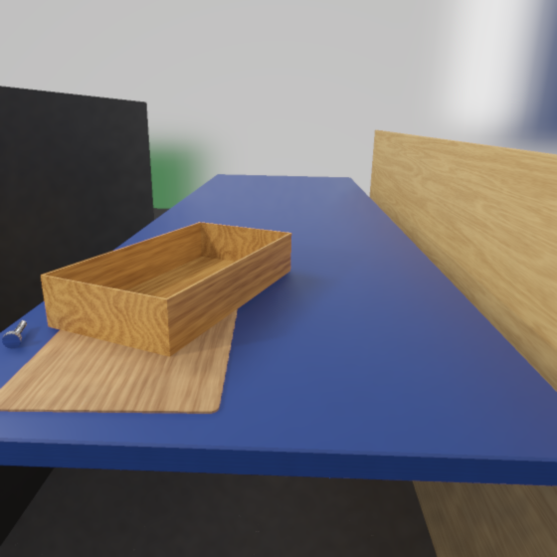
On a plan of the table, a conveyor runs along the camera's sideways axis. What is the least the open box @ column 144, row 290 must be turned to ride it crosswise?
23°.
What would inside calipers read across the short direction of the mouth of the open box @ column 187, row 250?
17.6 cm.
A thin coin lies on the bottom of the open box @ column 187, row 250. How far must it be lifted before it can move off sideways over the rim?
6.4 cm.
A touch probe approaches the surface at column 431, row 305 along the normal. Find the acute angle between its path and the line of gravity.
0°.
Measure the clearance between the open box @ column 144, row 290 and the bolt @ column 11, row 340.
2.3 cm.
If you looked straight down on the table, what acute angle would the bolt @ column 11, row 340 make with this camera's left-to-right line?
78°.
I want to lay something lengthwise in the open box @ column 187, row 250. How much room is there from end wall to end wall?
34.3 cm.
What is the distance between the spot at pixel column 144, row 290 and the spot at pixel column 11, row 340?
20.7 cm.
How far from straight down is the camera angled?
71°.
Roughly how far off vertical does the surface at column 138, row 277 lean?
0°.
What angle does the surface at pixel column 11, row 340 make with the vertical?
0°.
